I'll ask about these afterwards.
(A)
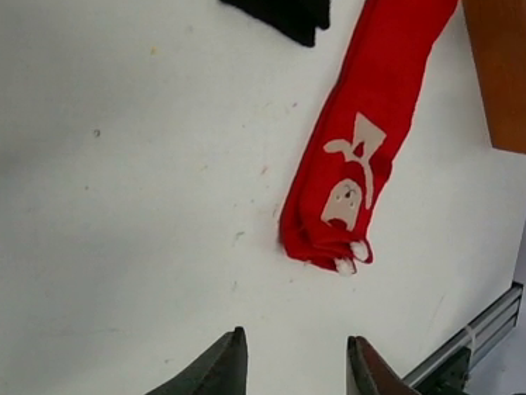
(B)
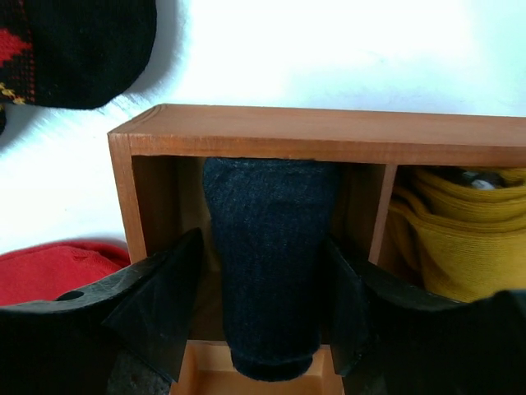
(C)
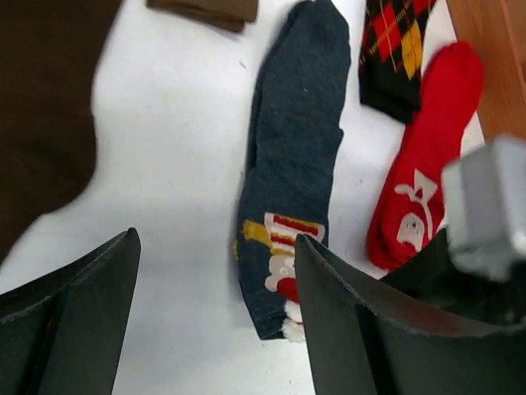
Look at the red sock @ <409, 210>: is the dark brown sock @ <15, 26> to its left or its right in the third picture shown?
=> left
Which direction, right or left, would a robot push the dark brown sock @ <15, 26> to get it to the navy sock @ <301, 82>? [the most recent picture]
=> right
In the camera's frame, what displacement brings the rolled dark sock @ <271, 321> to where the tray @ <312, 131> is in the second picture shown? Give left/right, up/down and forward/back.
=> 1.3 cm right, then 6.6 cm up, then 1.4 cm back
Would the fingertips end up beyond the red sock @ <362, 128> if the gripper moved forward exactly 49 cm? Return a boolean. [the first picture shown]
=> true
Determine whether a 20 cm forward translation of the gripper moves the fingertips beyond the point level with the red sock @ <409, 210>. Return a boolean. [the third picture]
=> true
